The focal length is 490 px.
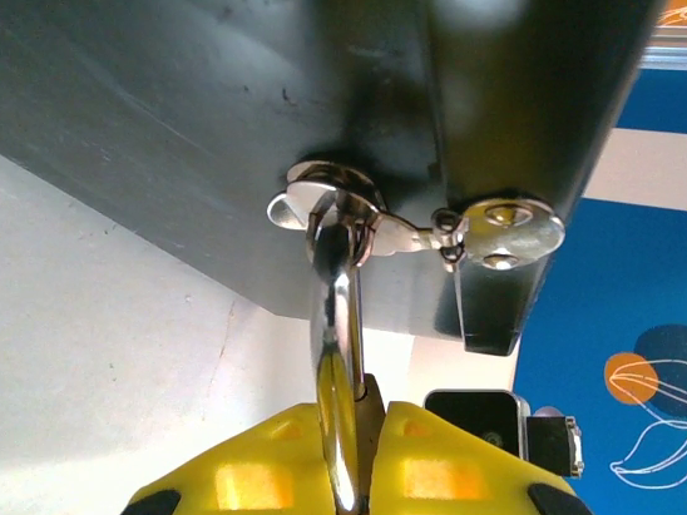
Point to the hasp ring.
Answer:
[320, 194]

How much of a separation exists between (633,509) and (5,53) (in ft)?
2.318

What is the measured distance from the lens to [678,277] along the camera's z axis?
2.034 feet

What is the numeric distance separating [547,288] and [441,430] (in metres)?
0.629

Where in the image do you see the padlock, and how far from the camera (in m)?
(337,370), 0.069 m

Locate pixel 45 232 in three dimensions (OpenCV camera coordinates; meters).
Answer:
(-0.061, -0.005, 0.100)

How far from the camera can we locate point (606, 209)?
2.171ft

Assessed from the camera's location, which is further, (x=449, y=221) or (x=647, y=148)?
(x=647, y=148)

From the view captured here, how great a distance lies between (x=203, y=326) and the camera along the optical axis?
0.531ft

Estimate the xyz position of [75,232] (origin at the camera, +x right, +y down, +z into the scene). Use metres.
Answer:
(-0.059, -0.005, 0.107)

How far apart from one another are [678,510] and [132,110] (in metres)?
0.709

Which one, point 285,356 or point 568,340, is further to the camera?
point 568,340

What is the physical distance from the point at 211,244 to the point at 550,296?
0.615 m

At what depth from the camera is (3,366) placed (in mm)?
96

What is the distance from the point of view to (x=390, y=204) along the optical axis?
0.076 meters

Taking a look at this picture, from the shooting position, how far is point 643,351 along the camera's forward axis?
607 mm

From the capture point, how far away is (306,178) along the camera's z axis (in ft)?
0.229

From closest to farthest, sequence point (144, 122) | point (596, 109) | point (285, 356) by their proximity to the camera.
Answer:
point (596, 109) → point (144, 122) → point (285, 356)

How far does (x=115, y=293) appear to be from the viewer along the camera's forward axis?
122mm
